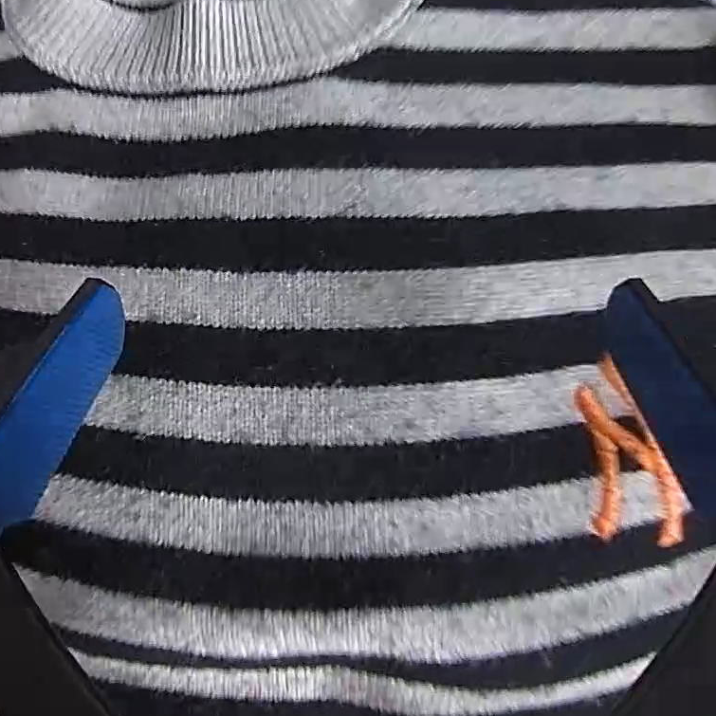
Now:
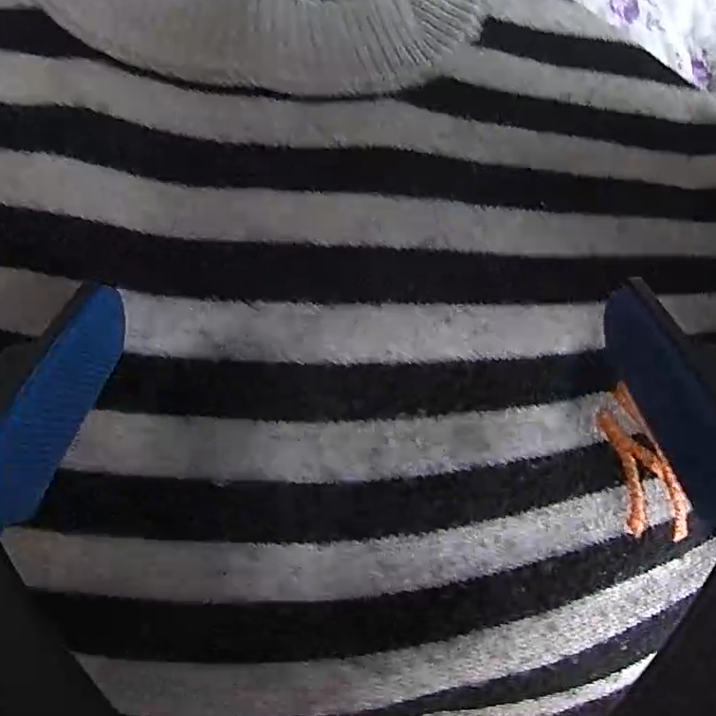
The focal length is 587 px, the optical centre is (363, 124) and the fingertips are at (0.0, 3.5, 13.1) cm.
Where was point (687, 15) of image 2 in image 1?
out of view
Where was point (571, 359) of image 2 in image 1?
[538, 325]
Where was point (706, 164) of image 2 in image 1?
out of view
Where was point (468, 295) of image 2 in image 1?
[396, 261]
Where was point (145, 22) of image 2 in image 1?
[103, 50]
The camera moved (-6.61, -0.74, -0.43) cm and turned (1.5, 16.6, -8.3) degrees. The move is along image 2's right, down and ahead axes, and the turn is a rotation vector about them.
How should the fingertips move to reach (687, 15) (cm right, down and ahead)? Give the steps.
In image 1: out of view, so can't triangulate
Depth ~ 26.3 cm
Right of the camera ~ 16.6 cm
Down from the camera ~ -5.6 cm
From the fingertips = (right, down, depth) - fingertips = (16.6, -5.6, 26.3) - (0.0, 3.5, 13.1) = (16.6, -9.1, 13.2) cm
Between the fingers? no
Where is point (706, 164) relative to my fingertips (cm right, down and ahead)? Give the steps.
In image 1: out of view, so can't triangulate
Depth ~ 20.2 cm
Right of the camera ~ 13.5 cm
Down from the camera ~ 1.6 cm
From the fingertips = (right, down, depth) - fingertips = (13.5, 1.6, 20.2) - (0.0, 3.5, 13.1) = (13.5, -1.9, 7.1) cm
Between the fingers? no
